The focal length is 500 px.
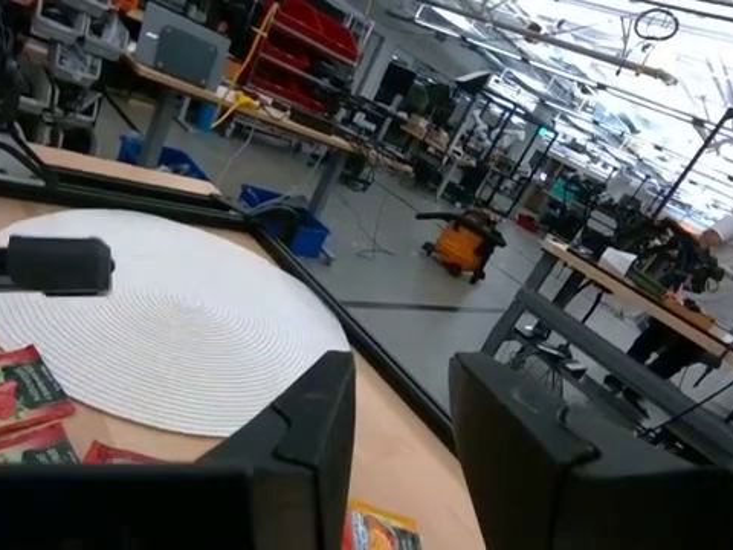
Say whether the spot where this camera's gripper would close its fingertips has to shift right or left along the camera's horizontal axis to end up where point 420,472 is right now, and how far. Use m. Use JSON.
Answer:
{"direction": "right", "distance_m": 0.041}

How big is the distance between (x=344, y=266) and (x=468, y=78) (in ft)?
9.69

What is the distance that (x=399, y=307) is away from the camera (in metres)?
3.11

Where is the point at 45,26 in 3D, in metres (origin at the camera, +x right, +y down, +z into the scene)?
(-1.141, -0.881, 1.704)

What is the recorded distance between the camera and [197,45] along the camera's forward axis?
2.09 meters

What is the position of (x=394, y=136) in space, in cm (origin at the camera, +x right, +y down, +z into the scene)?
(29.5, -145.2, 519.1)

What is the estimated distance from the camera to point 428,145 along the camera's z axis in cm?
515.0

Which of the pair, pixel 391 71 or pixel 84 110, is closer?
pixel 84 110

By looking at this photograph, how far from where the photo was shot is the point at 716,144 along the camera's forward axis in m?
3.12

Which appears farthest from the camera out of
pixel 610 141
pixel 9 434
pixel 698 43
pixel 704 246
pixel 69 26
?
pixel 610 141

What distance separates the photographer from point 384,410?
1.643 ft

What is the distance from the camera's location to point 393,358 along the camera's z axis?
1.879 feet

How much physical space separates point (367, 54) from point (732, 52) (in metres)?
3.22

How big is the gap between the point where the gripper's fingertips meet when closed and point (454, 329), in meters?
3.16

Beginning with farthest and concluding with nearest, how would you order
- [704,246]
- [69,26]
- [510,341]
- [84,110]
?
[510,341] > [704,246] > [84,110] > [69,26]

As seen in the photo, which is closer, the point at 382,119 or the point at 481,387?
the point at 481,387

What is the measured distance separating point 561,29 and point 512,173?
142.8 centimetres

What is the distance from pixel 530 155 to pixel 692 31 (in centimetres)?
160.0

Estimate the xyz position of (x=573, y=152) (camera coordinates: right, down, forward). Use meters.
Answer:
(2.046, -1.216, 4.907)

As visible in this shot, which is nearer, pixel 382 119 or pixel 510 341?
pixel 510 341

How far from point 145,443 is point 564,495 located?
0.33 m

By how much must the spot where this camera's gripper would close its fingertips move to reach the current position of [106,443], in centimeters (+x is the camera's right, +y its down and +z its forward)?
(-17.8, 9.1, 20.6)

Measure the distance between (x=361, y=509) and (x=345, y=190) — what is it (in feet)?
15.43

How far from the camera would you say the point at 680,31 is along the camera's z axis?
13.675 feet

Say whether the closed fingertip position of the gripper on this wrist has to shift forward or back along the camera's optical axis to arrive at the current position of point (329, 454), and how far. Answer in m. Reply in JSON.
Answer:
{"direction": "back", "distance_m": 0.045}

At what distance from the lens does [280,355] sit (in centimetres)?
49.4

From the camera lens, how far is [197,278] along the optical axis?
0.55 m
